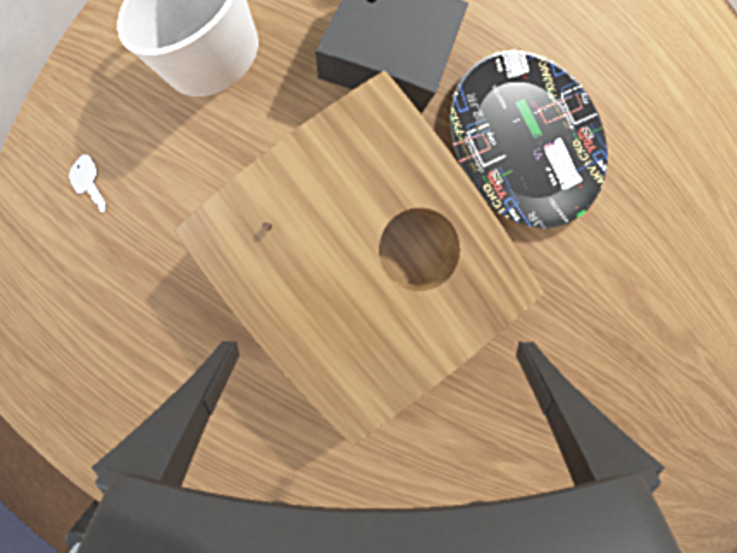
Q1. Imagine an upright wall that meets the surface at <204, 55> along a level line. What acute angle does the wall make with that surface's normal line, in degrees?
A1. about 89°

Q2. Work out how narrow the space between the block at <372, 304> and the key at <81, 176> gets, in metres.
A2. about 0.092 metres

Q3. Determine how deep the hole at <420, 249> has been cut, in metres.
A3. about 0.030 metres

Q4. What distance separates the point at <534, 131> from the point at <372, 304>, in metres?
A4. about 0.185 metres

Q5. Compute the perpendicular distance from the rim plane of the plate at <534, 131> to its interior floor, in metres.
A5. about 0.011 metres

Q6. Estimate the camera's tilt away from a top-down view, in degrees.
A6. about 7°

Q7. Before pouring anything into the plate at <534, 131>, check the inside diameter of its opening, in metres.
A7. about 0.137 metres

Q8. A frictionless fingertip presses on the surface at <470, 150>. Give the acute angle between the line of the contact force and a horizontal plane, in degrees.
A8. about 65°

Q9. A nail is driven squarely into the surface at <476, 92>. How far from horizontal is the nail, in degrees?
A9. about 65°

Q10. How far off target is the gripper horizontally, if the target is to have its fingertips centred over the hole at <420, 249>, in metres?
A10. about 0.045 metres

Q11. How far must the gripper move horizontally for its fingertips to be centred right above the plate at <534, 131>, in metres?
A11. about 0.178 metres

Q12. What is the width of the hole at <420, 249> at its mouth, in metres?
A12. about 0.045 metres

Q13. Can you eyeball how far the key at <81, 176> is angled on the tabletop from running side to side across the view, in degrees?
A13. about 50°

